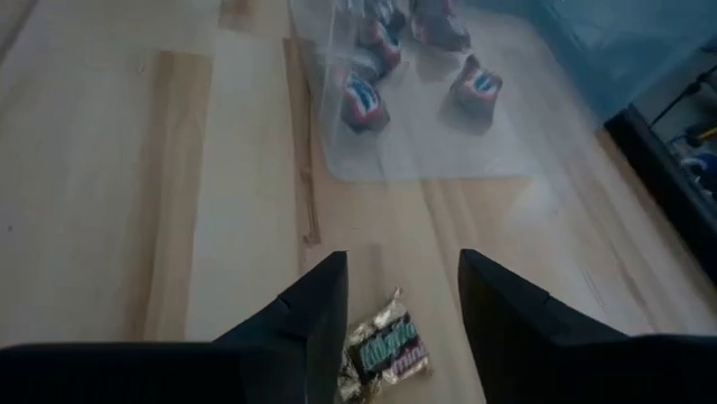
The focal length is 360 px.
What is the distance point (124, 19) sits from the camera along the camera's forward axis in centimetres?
21.3

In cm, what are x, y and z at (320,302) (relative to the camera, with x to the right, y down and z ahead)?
(-0.8, 2.0, 7.3)

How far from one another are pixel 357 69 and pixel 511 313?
171mm

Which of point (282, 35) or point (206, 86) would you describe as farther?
point (282, 35)

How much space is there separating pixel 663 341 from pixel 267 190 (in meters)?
0.156

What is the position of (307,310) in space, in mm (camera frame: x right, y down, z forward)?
(-10, 20, 70)

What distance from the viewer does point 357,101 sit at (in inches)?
7.54

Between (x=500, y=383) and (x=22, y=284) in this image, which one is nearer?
(x=500, y=383)

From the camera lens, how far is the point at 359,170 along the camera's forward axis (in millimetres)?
196

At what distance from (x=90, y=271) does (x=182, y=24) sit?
164 mm

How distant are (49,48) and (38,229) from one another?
10.9 centimetres

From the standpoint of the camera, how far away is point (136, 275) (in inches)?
5.39

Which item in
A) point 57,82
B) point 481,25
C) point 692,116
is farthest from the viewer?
point 692,116

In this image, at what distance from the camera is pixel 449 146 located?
0.226 metres

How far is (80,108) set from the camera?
17.1 cm

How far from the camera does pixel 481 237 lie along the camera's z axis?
0.193m

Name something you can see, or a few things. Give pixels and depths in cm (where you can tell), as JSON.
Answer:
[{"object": "clear bin", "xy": [449, 134]}, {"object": "dark mini bar", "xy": [385, 348], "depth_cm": 13.3}]

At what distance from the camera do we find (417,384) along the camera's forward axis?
0.142m
